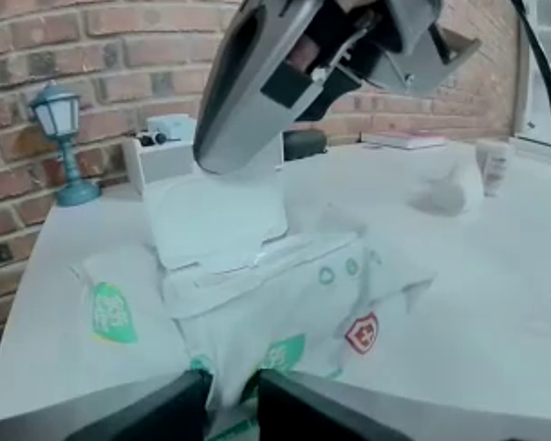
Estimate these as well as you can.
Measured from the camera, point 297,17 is 0.099 m away.
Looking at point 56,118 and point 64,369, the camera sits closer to point 64,369.
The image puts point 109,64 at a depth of 0.371 m.
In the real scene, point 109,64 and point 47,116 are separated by 0.147 m, point to point.
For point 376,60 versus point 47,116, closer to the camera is point 376,60.
